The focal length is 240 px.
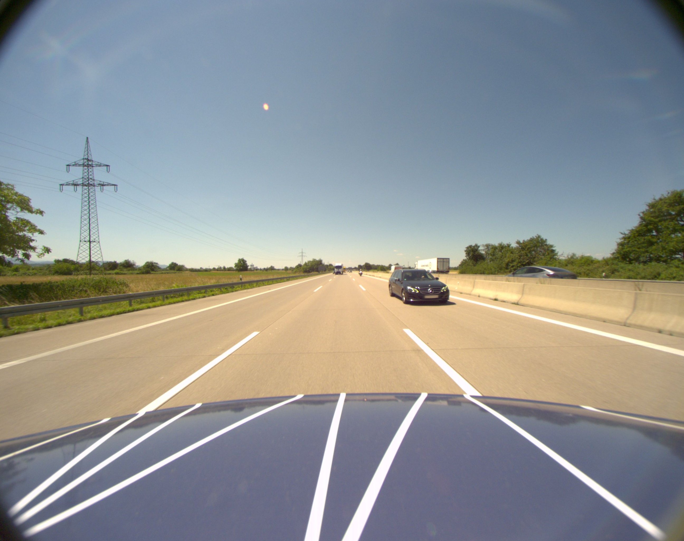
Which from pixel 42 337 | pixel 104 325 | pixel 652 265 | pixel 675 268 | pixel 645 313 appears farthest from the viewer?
pixel 652 265

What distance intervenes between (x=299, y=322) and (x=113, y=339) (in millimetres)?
4882

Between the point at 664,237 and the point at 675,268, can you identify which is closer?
the point at 675,268

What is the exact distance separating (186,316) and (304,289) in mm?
11904

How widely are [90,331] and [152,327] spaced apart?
1742mm

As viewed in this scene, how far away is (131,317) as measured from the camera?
380 inches

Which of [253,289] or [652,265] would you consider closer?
[253,289]

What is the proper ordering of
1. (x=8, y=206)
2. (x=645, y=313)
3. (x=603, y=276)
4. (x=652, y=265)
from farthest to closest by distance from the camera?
(x=652, y=265) → (x=8, y=206) → (x=603, y=276) → (x=645, y=313)

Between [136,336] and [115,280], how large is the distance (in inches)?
727

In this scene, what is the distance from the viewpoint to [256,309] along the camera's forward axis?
419 inches

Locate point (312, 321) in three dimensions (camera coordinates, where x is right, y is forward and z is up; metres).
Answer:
(-1.00, 7.78, -1.57)

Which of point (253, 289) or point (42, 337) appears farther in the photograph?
point (253, 289)

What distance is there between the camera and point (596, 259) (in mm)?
33174

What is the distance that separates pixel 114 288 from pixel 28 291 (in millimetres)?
3901

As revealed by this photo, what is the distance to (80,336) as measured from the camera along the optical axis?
6.80m

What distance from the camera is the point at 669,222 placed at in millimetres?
27025

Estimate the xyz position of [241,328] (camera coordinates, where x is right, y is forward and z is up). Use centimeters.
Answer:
(-306, 720, -164)

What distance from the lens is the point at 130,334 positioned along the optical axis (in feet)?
22.5

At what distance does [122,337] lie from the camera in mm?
6545

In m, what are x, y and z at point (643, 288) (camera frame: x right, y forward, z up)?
(9.09, 7.28, -0.47)

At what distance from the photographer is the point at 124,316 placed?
9955mm

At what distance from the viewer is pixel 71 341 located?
20.7ft

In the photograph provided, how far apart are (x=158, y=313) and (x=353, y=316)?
8555 millimetres
